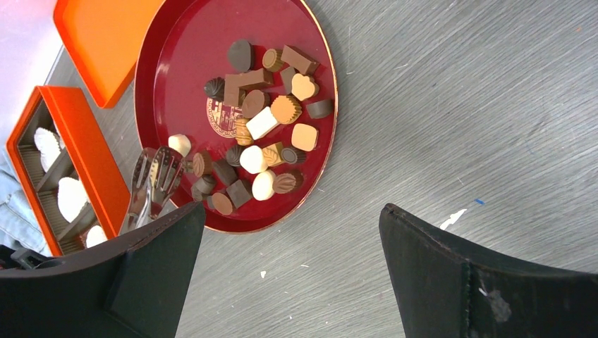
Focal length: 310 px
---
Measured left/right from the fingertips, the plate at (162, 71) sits 18.0 centimeters left.
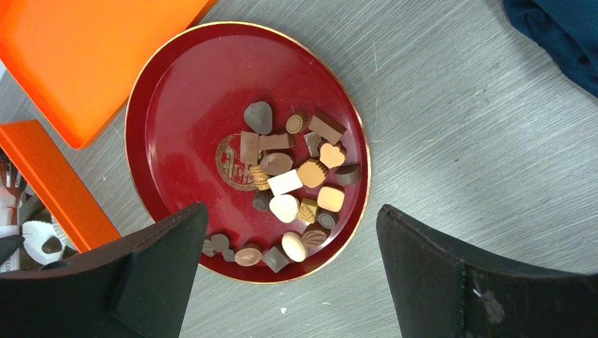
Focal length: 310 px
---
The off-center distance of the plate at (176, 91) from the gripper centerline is 13.8 centimeters left.
